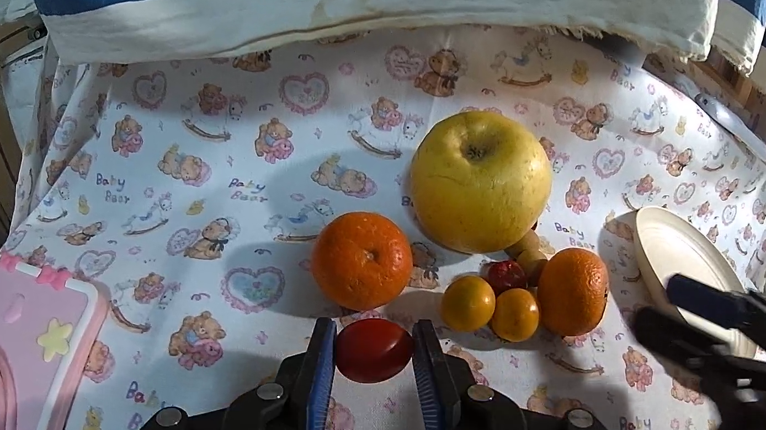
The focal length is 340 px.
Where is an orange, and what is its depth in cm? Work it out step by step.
Pixel: (361, 257)
Opposite edges: (319, 286), (404, 234)
Apparent size = √((404 − 319)² + (286 − 234)²) = 100 px
Actual size ≈ 4.8 cm
Distance = focal length × actual size / apparent size = 340 × 4.8 / 100 = 16.3 cm
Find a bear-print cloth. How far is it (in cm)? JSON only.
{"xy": [195, 182], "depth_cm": 24.1}
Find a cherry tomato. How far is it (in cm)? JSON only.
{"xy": [373, 349], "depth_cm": 10.1}
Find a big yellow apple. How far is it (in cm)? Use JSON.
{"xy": [480, 182], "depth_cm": 16.4}
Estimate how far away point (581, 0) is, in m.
0.11
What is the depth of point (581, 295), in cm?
15.0
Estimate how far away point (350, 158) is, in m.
0.25
